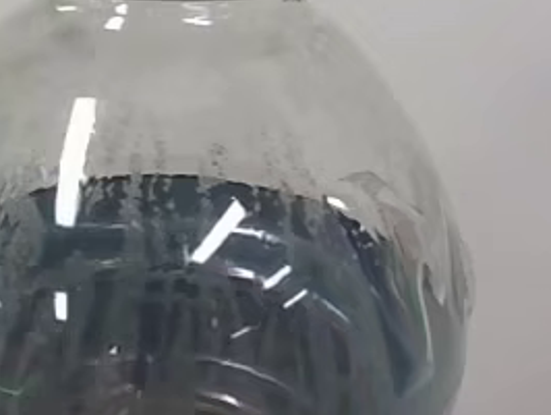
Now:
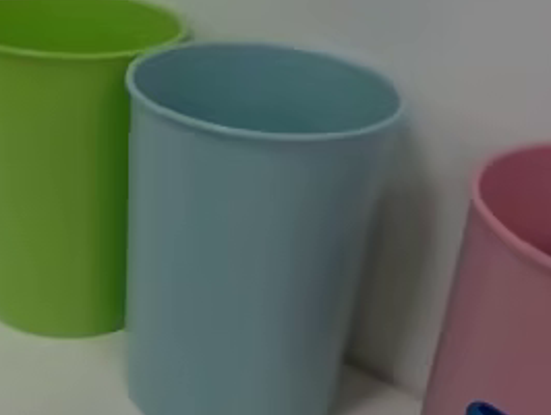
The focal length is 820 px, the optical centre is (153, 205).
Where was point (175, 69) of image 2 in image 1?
out of view
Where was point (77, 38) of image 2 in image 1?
out of view
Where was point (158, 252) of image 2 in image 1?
out of view
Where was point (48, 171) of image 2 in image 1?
out of view
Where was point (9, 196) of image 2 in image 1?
out of view
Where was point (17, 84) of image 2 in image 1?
out of view
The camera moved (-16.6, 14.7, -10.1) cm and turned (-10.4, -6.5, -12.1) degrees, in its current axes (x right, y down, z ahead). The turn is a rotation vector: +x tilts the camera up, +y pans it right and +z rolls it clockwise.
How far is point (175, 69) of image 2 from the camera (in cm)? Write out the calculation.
In image 1: out of view, so can't triangulate
Depth by eye ~ 53.0 cm
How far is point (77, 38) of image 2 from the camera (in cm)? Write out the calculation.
In image 1: out of view, so can't triangulate
Depth by eye ~ 64.9 cm
